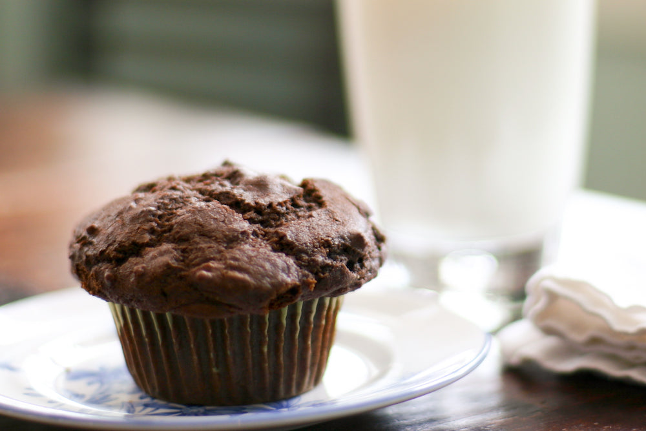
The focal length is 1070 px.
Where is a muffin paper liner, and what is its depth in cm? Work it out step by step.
Location: (228, 353)
Opposite edges: (125, 357), (329, 349)
Apparent span = sqrt((329 - 125)**2 + (357 - 349)**2) = 204 px
Physical span ~ 5.4 cm
Distance = focal length * physical span / apparent span = 1070 * 5.4 / 204 = 28.3 cm
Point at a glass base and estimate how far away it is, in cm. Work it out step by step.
Location: (477, 280)
Opposite edges: (392, 258), (526, 281)
Apparent span = sqrt((526 - 392)**2 + (281 - 258)**2) = 136 px
Physical span ~ 5.0 cm
Distance = focal length * physical span / apparent span = 1070 * 5.0 / 136 = 39.3 cm
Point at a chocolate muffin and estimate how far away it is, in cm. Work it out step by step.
Location: (227, 281)
Opposite edges: (85, 289), (380, 265)
Apparent span = sqrt((380 - 85)**2 + (289 - 265)**2) = 296 px
Physical span ~ 7.8 cm
Distance = focal length * physical span / apparent span = 1070 * 7.8 / 296 = 28.2 cm
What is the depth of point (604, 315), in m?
0.291
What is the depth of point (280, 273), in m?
0.268
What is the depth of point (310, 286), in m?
0.272
